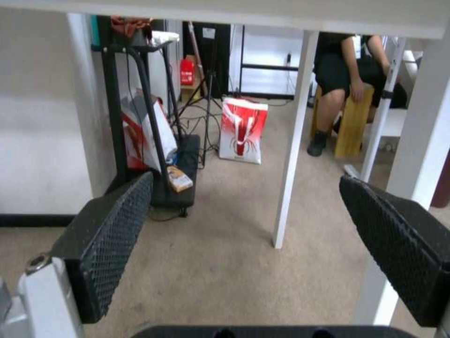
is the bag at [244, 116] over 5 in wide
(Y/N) Y
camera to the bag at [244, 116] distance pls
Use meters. 1.455 m
